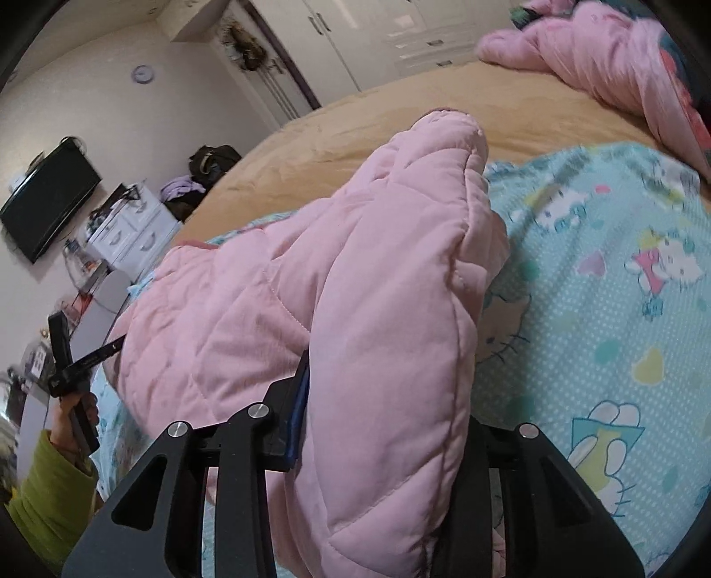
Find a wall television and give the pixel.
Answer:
[45, 196]

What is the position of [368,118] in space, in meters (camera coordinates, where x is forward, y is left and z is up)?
(0.715, -0.046, 0.530)

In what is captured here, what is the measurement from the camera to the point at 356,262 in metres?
0.09

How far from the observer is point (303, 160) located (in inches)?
26.44

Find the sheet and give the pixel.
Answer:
(599, 334)

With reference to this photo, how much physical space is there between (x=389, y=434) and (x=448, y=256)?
0.177 ft

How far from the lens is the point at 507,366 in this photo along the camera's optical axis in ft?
0.53

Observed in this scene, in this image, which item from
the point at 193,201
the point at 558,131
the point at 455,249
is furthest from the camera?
the point at 193,201

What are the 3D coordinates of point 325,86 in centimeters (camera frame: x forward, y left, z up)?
(194.7, 25.5, 185.4)

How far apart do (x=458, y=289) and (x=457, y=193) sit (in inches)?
1.59

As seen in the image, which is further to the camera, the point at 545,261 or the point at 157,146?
the point at 157,146

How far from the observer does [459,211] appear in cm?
8.9

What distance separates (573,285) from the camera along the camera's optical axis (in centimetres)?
16.8

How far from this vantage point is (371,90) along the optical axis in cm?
114.1

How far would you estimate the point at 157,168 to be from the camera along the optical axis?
5.413 ft

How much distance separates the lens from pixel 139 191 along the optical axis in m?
1.27

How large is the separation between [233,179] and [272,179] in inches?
17.70

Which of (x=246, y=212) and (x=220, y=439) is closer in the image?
(x=220, y=439)

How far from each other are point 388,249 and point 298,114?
3188mm
